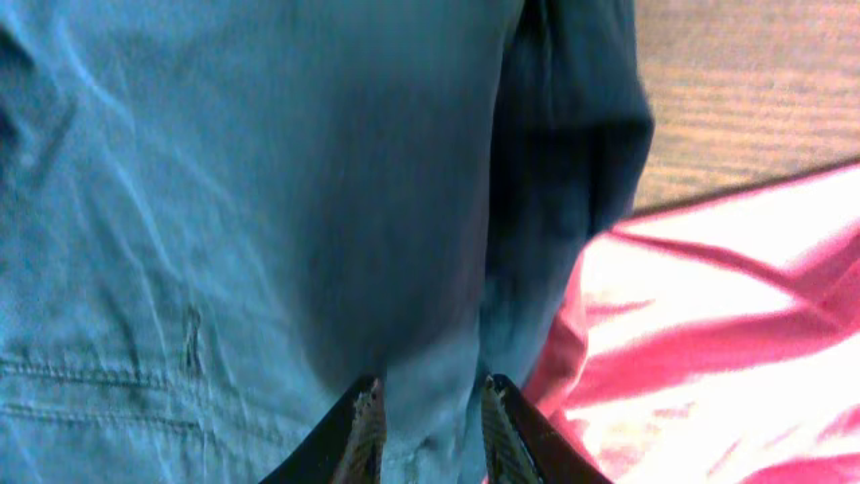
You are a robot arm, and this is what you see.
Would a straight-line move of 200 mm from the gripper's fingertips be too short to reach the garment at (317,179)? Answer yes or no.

no

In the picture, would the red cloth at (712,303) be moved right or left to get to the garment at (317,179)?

left

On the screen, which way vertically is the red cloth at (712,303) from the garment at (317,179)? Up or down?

down

